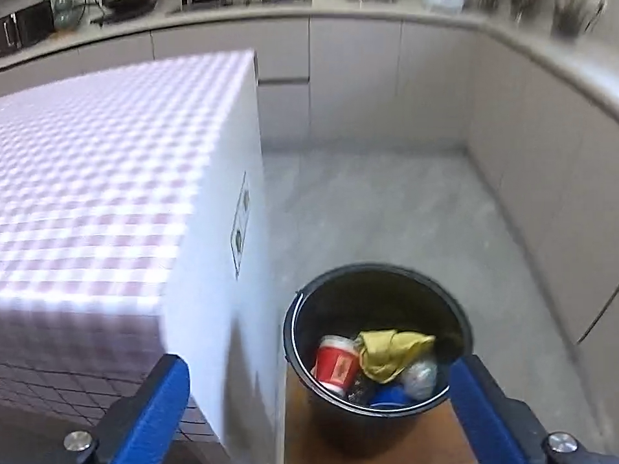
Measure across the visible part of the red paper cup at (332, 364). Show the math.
True size: about 6.6 cm
Edge pixels: (315, 361), (358, 370)
Size in pixels = sqrt((358 - 315)^2 + (370 - 361)^2) = 44 px
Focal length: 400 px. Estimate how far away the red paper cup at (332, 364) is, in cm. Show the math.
Depth = focal length * true size / size in pixels = 400 * 6.6 / 44 = 60.0 cm
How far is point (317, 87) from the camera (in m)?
1.890
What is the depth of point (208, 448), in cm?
47.7
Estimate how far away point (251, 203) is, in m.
0.748
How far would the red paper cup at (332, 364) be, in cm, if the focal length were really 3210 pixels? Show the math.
Depth = focal length * true size / size in pixels = 3210 * 6.6 / 44 = 481.5 cm
